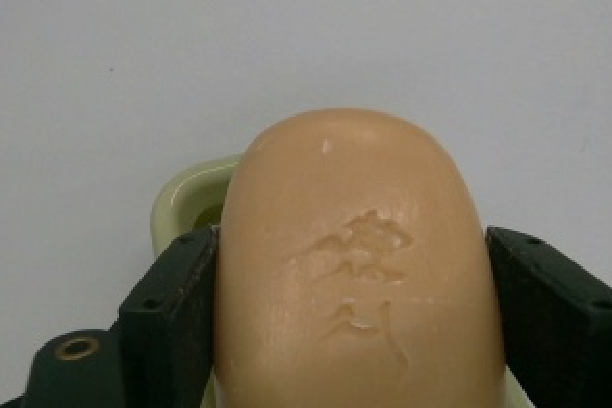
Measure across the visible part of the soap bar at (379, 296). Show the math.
Physical span ≈ 5.2 cm
Opposite edges: (217, 296), (494, 296)
Apparent span = 494 - 217 = 277 px
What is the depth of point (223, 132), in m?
0.19
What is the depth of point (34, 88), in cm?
20.2
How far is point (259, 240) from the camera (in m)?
0.08
